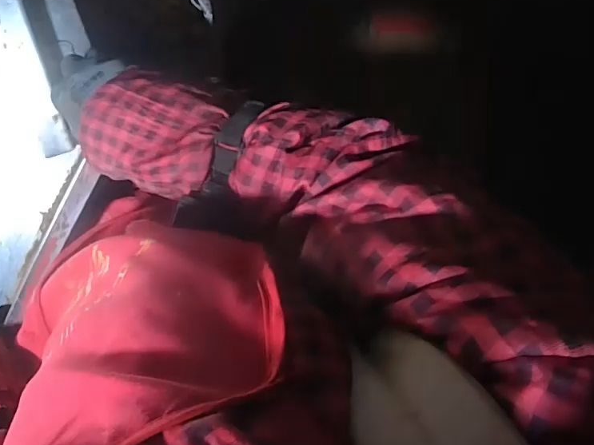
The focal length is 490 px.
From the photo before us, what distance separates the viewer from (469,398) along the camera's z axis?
0.531 ft

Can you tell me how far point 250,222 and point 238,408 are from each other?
20.4 cm

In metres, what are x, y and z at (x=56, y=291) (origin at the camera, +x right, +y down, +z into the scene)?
(-0.226, 0.069, 0.426)

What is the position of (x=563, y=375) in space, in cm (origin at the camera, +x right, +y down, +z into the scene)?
(9.1, 5.0, 14.1)

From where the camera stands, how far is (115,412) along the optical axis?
0.596ft

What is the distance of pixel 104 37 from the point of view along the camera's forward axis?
3.007 ft

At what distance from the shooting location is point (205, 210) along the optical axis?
39.1 cm

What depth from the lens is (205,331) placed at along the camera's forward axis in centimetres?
22.0

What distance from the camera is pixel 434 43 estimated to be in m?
1.26

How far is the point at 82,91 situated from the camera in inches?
16.76

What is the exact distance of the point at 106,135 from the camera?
396 millimetres

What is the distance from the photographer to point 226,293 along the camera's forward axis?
243mm

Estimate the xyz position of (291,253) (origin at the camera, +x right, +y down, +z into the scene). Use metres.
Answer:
(-0.003, 0.020, 0.312)
